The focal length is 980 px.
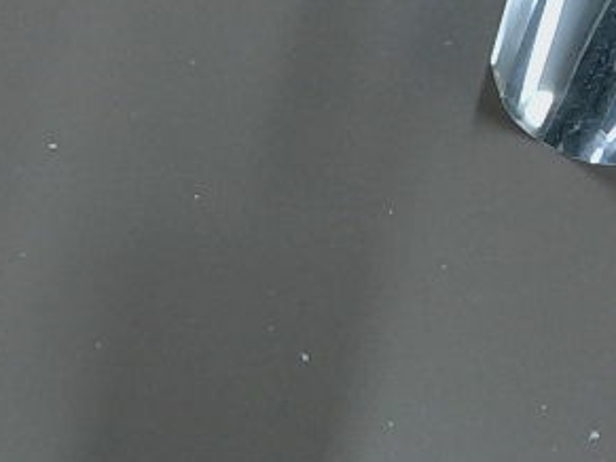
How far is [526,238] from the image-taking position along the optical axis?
0.343 metres

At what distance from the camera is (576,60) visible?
0.322m

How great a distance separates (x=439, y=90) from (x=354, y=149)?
3.7cm

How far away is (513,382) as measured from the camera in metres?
0.343

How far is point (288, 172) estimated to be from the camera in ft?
1.153

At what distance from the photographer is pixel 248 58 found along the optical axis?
13.91 inches

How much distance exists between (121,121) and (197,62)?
3.5cm

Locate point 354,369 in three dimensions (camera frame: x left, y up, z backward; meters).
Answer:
(-0.016, -0.048, -0.348)

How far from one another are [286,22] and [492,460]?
0.559 feet

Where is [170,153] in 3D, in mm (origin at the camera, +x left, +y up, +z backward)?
(50, 28, -356)

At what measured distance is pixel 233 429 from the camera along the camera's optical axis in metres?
0.352

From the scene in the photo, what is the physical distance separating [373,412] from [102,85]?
152 millimetres

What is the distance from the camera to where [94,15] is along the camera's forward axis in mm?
359

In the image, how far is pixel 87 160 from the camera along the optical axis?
0.358 m

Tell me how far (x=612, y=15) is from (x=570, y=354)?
0.386 feet

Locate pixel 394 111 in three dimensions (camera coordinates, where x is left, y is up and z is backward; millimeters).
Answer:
(-31, 43, -348)

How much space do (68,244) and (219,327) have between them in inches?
2.43

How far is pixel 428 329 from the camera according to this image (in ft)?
1.136
